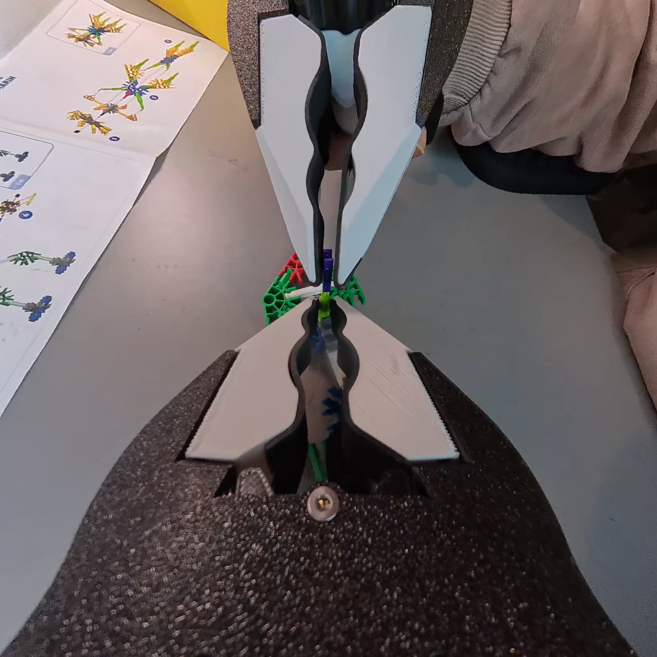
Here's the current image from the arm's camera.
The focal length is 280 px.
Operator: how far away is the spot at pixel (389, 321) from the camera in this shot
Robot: About 0.191 meters.
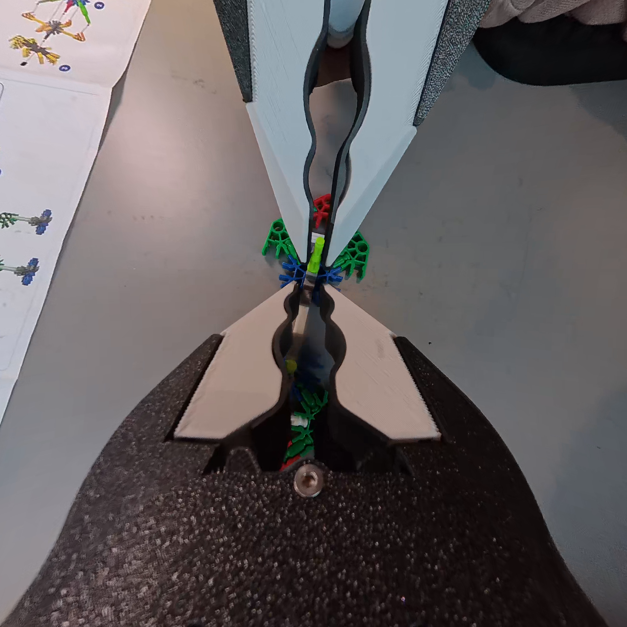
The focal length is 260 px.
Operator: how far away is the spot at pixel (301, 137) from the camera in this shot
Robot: About 0.100 meters.
